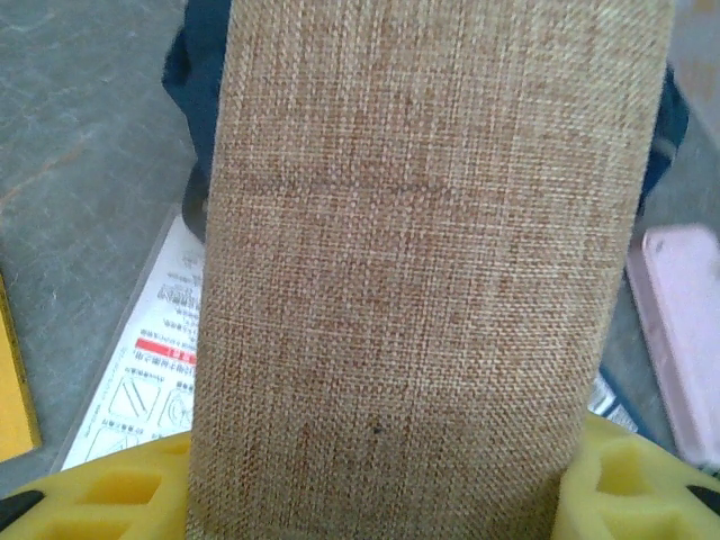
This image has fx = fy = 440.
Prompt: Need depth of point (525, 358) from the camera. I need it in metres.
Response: 0.062

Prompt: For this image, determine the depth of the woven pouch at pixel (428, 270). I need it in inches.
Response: 2.3

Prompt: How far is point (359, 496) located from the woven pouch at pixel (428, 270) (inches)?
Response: 1.3

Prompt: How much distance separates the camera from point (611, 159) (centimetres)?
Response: 6.0

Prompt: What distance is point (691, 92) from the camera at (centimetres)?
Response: 51.9

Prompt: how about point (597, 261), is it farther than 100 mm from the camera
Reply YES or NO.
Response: NO.

